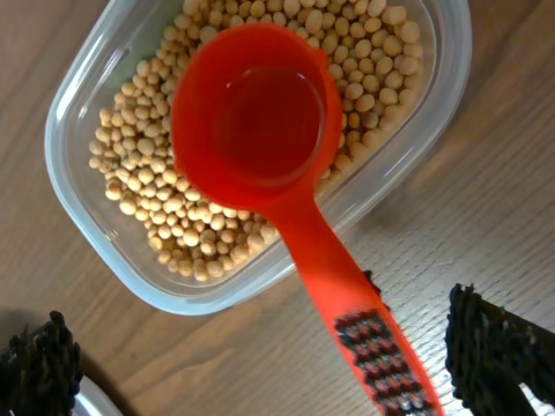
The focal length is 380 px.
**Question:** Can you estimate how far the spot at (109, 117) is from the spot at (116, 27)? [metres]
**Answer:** Roughly 0.039 m

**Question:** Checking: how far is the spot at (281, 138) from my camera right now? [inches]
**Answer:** Roughly 5.9 in

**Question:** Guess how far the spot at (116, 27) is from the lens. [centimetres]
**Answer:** Roughly 14.0 cm

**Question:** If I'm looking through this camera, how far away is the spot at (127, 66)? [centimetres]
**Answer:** Roughly 15.4 cm

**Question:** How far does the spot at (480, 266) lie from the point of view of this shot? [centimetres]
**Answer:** Roughly 18.6 cm

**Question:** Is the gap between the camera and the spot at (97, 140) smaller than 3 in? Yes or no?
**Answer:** No

